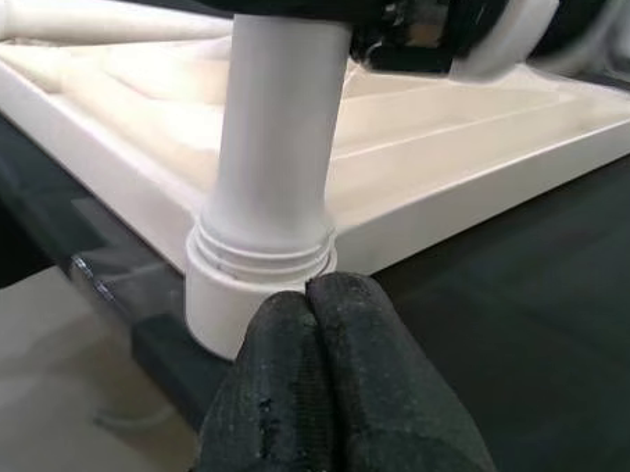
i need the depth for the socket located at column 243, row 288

Close to 17.7 cm.

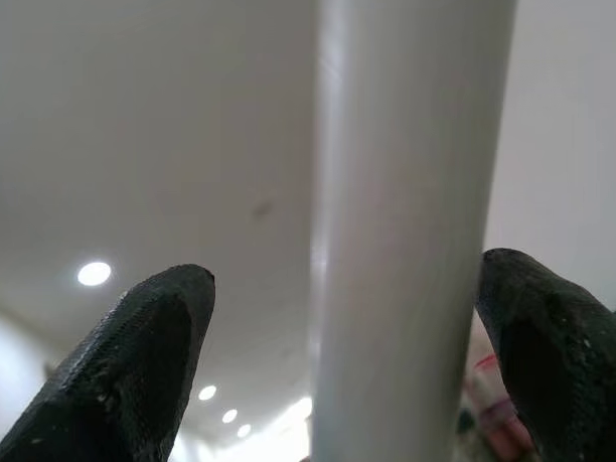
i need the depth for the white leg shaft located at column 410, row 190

Close to 7.4 cm.

